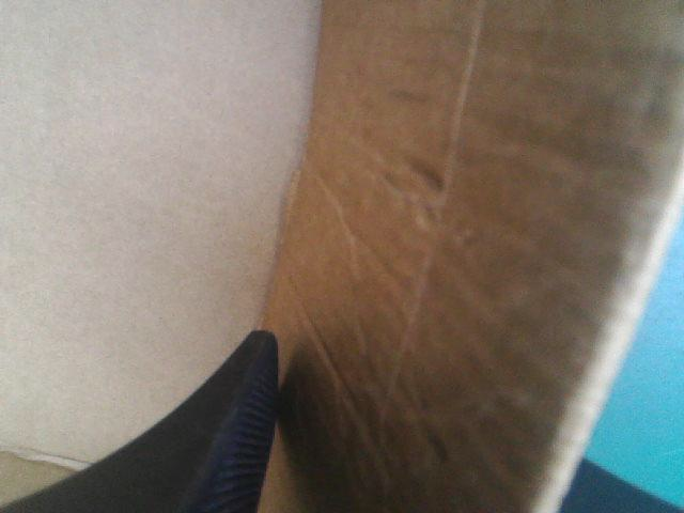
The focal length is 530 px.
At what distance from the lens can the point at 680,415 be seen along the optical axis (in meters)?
0.166

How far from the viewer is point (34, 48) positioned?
0.134 metres

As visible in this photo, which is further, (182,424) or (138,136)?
(138,136)

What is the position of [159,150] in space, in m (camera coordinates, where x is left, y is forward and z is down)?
(0.048, 0.142, -0.022)

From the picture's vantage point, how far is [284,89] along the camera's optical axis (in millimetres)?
137

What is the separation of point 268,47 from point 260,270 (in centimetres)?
6.1

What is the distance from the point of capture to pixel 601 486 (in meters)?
0.066

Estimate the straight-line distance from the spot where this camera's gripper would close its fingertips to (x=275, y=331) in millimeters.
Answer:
27

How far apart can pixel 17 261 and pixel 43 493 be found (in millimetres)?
108

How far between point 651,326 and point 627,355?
0.44 inches

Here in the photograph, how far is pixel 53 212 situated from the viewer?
14.7 cm

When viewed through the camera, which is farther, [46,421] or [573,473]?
[46,421]

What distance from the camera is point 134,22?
133 mm

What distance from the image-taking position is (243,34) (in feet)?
0.438

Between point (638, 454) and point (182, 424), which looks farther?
point (638, 454)

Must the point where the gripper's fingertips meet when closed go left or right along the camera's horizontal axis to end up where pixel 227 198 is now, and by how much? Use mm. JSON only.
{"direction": "left", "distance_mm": 33}

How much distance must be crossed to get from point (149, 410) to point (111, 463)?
103 millimetres

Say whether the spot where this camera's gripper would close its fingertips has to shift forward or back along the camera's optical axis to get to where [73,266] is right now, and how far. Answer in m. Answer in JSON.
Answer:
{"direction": "forward", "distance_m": 0.029}

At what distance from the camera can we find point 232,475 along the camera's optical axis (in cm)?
7.8

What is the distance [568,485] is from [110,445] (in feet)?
0.484

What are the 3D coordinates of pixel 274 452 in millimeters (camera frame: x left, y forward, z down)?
(16, 129, 54)

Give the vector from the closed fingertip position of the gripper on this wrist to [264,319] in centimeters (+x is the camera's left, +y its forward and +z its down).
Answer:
(2.3, 3.0, -0.7)

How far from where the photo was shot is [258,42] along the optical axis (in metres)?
0.134

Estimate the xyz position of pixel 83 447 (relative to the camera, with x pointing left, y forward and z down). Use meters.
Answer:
(0.081, 0.168, 0.068)

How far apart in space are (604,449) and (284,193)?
0.424ft
